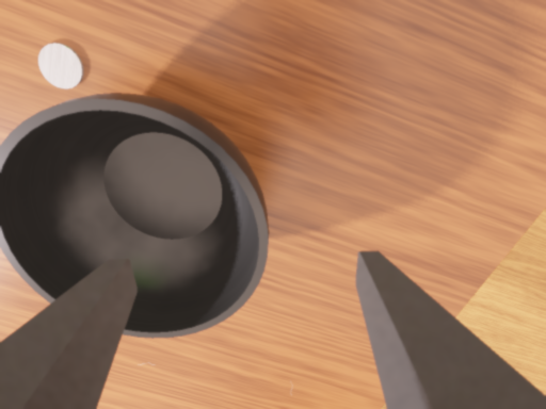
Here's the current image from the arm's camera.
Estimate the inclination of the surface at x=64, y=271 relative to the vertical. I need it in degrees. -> ~11 degrees
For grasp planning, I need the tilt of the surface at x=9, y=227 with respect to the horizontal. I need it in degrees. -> ~89 degrees
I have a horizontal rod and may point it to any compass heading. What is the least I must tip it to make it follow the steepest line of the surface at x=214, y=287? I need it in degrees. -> ~71 degrees
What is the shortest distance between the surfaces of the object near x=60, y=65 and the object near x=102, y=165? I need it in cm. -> ~2.1 centimetres
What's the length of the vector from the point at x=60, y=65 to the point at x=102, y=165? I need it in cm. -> ~4.9 centimetres
